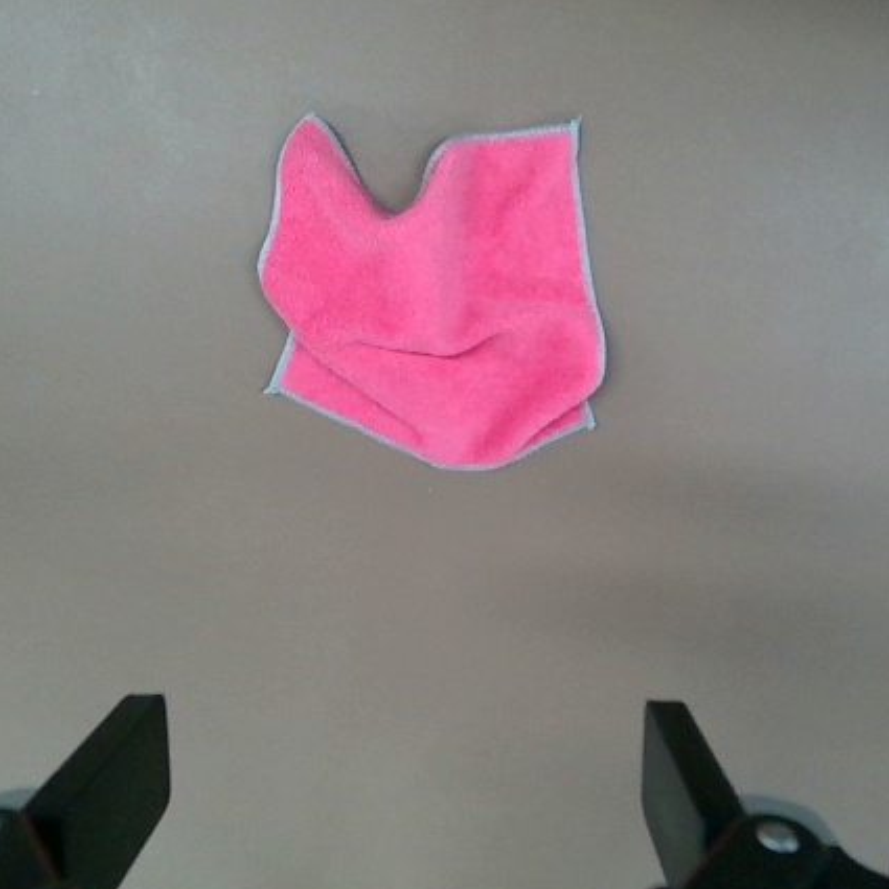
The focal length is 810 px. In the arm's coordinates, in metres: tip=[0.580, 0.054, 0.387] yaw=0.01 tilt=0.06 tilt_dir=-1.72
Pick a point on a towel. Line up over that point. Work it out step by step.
Towel: pixel (442, 318)
Where the gripper would land: (450, 413)
Error right in the image ≈ -0.003 m
Error up in the image ≈ 0.063 m
Image right, in the arm's axes = (cos(yaw), sin(yaw)) = (cos(0.01), sin(0.01)) = (1.000, 0.010)
Image up, in the arm's axes = (-sin(yaw), cos(yaw)) = (-0.010, 1.000)
Move = error right × image right + error up × image up = -0.003 × (1.000, 0.010) + 0.063 × (-0.010, 1.000) = (-0.004, 0.063) m
Target = tip + move = (0.580, 0.054) + (-0.004, 0.063) = (0.576, 0.117) m
Length of the move = √((-0.004)² + 0.063²) = 0.063 m
Lined up to begin with (within 0.02 m)? 0.063 ≥ 0.02, so no
